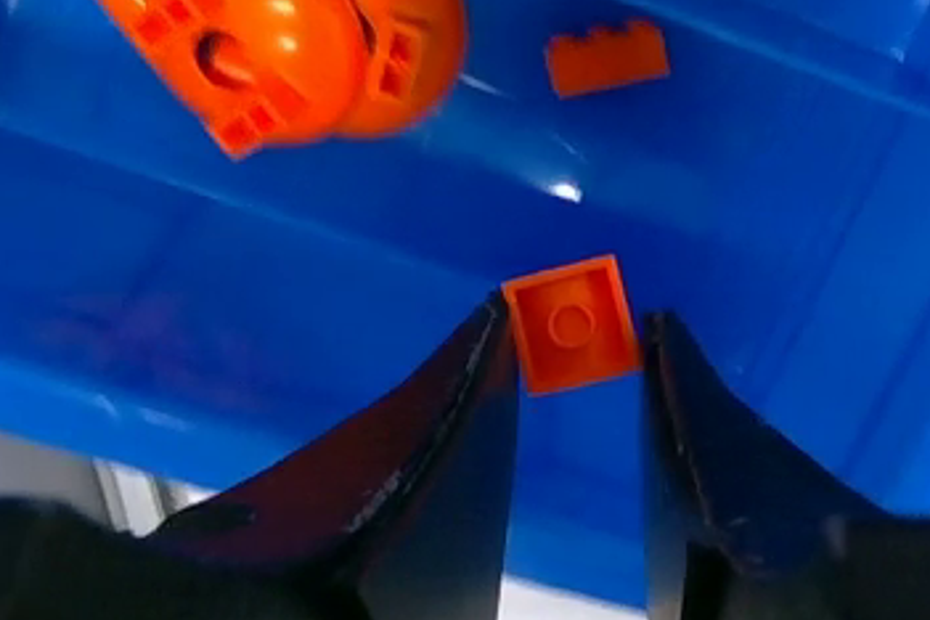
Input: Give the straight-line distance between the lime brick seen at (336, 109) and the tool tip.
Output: I can't find the lime brick in this picture.
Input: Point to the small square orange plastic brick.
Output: (565, 324)
